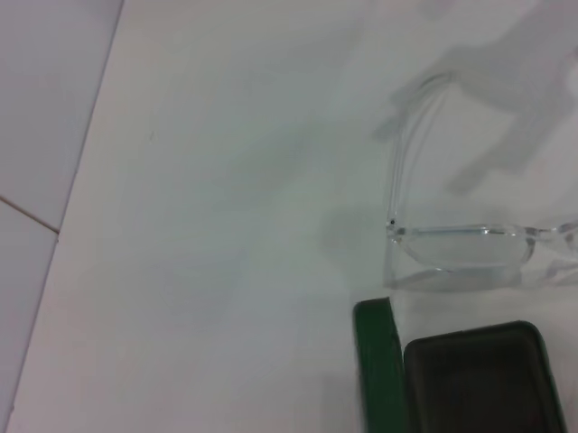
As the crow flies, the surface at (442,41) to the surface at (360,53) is 6.1 centimetres.
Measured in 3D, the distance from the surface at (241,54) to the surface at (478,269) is 28.7 centimetres.
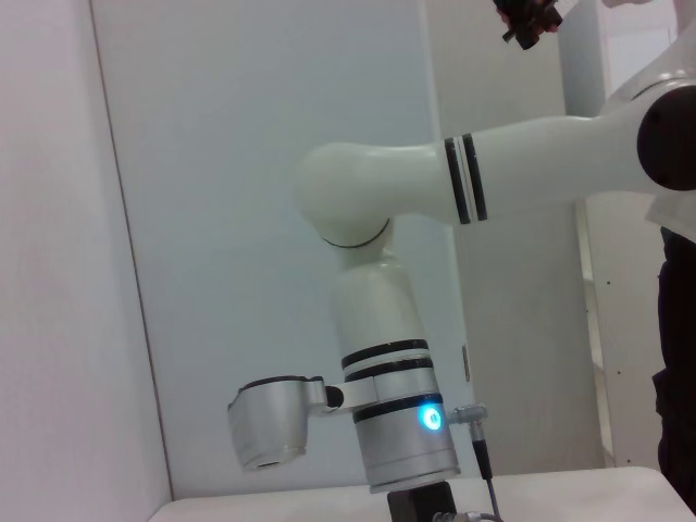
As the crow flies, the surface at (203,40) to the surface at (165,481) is 52.5 centimetres.
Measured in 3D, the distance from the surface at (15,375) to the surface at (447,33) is 134.2 centimetres.
